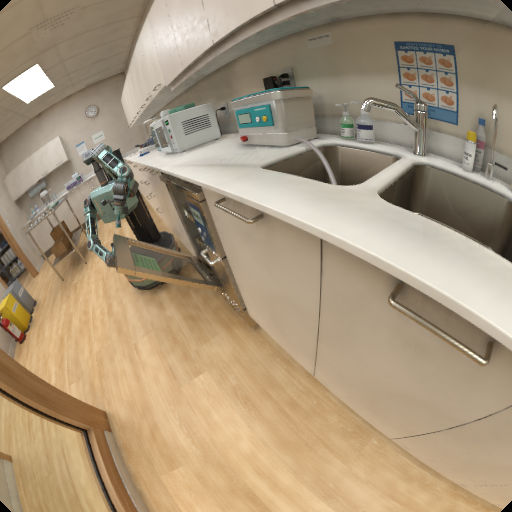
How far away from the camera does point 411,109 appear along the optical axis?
1.546ft

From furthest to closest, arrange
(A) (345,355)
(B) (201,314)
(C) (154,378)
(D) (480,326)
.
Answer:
(B) (201,314) > (C) (154,378) > (A) (345,355) > (D) (480,326)

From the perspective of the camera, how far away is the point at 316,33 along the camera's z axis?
0.507 m

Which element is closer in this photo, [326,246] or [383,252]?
[383,252]

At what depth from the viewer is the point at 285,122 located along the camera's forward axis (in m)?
0.652

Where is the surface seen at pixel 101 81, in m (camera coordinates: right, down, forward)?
(-3.347, -3.780, 2.619)

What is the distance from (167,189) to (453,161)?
4.518ft

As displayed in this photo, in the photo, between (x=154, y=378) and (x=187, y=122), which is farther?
(x=187, y=122)

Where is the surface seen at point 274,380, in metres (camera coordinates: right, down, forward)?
(0.093, 0.626, 0.945)

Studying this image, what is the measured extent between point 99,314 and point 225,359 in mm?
1330

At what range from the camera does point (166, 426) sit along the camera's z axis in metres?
0.800

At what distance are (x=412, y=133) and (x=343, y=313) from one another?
0.679 metres

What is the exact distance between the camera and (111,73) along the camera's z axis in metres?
2.561

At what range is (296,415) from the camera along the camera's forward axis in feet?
2.570

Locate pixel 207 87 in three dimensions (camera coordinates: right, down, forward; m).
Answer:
(-0.380, -1.320, 1.278)

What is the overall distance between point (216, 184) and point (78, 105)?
5.196 meters

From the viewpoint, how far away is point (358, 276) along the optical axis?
0.299 m

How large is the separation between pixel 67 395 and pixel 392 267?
143.1 centimetres

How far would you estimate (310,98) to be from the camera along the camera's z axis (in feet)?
2.155

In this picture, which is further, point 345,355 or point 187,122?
point 187,122

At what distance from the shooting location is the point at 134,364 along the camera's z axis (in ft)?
3.670

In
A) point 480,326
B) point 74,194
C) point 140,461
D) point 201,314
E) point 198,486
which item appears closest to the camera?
point 480,326

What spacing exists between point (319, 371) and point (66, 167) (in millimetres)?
5507
